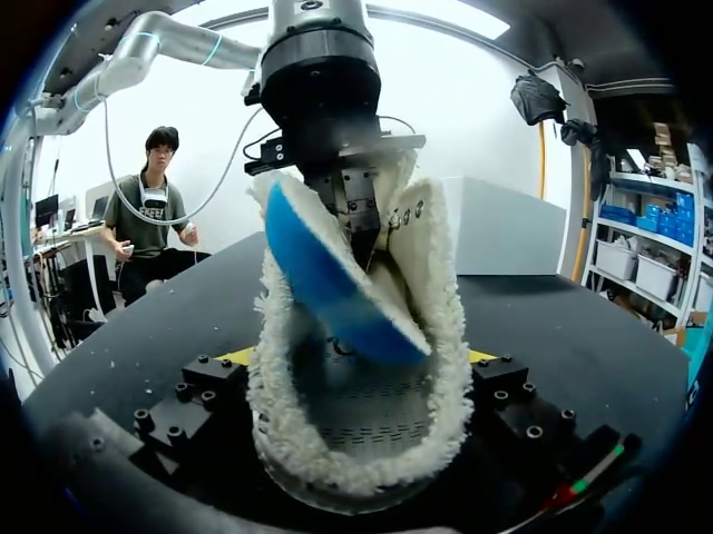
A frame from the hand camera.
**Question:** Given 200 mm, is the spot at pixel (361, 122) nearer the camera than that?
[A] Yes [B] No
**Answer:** [A] Yes

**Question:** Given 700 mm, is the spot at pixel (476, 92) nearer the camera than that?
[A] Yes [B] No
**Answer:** [B] No

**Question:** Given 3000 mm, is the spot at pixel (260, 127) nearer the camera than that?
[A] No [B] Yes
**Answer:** [B] Yes

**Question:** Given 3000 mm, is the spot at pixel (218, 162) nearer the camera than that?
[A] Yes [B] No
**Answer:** [A] Yes

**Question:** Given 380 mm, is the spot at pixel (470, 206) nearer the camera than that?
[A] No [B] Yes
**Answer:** [B] Yes

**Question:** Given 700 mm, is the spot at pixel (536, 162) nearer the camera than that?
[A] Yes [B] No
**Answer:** [B] No

